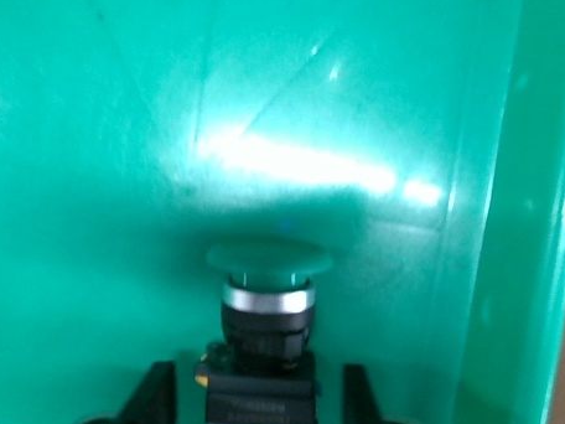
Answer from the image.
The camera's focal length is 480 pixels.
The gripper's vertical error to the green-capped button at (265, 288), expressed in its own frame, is 0.040 meters up.
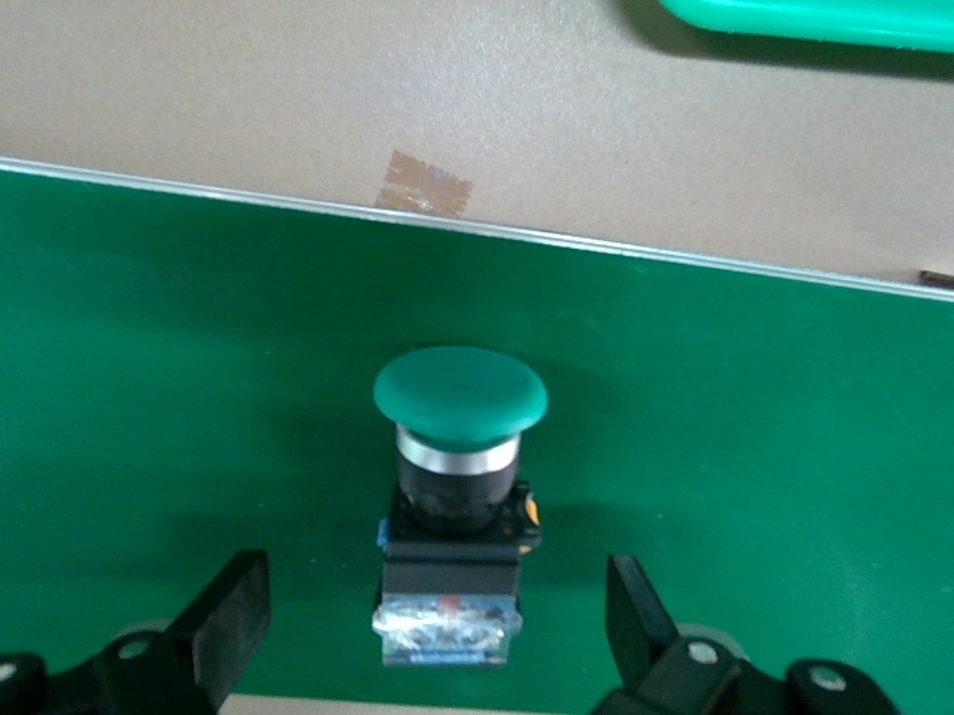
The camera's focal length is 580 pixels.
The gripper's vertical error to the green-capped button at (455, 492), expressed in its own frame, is 0.033 meters up.
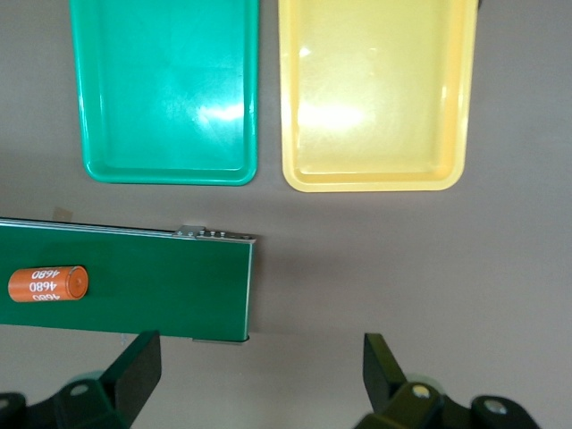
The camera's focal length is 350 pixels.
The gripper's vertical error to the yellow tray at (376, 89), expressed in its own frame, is 0.204 meters up.
